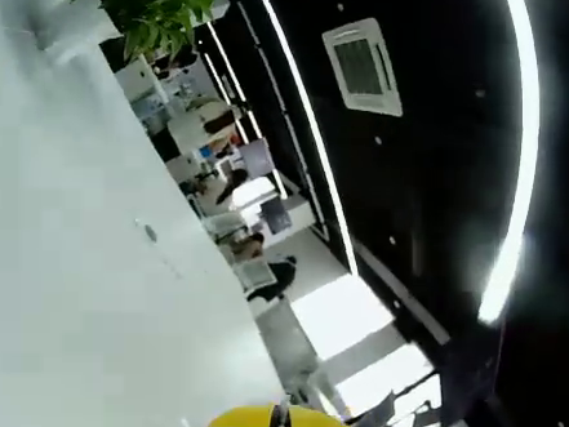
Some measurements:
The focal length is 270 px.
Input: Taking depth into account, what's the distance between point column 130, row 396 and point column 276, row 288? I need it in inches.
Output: 138.4 inches
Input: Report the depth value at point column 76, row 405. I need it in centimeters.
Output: 11.4 centimeters
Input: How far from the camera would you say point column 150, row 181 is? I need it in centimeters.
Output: 65.9 centimeters
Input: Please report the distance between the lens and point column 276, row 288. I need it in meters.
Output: 3.587 meters
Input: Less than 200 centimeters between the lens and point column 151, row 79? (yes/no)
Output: No
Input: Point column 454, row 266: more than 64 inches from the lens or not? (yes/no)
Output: Yes
